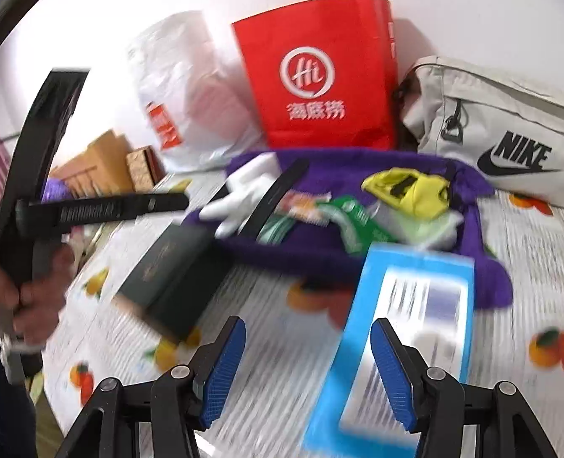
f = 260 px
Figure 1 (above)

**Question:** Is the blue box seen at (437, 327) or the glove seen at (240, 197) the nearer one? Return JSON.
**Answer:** {"estimate": "blue box"}

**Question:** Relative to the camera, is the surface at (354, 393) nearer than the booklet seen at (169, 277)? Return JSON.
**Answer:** {"estimate": true}

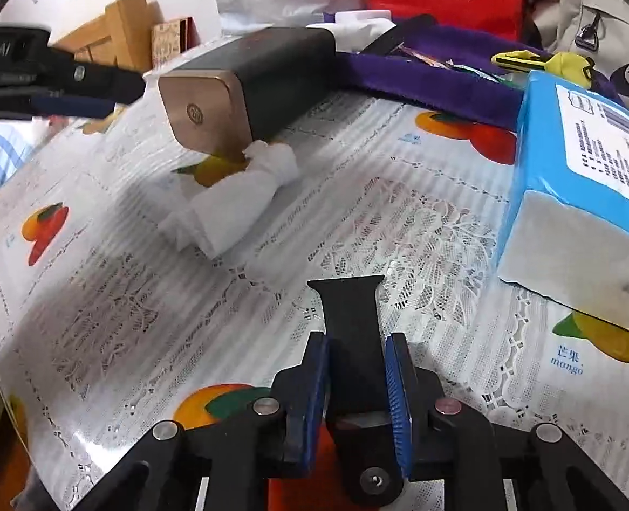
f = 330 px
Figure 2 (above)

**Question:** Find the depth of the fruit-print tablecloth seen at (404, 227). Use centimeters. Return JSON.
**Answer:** {"estimate_cm": 16.3}

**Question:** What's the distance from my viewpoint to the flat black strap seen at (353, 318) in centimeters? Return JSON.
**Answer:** {"estimate_cm": 13.2}

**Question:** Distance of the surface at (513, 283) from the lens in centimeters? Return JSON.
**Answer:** {"estimate_cm": 13.4}

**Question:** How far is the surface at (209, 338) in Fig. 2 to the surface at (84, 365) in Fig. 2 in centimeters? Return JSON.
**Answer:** {"estimate_cm": 7.0}

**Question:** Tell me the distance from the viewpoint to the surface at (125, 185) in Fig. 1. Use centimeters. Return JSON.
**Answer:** {"estimate_cm": 89.3}

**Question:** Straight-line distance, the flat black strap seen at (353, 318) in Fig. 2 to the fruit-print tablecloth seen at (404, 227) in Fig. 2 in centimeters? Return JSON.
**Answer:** {"estimate_cm": 5.9}

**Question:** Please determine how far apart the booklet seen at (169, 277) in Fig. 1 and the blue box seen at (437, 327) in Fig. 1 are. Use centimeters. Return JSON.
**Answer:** {"estimate_cm": 22.8}

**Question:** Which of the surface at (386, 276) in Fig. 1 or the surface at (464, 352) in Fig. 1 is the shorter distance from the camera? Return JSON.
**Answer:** {"estimate": "surface at (464, 352) in Fig. 1"}

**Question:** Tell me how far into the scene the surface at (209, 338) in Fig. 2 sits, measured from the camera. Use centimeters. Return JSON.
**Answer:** {"estimate_cm": 13.5}

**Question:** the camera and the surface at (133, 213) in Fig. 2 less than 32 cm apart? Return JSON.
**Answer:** {"estimate": true}

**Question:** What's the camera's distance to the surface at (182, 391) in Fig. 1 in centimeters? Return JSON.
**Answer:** {"estimate_cm": 6.5}

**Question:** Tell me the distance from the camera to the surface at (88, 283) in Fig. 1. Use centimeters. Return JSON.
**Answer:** {"estimate_cm": 36.7}

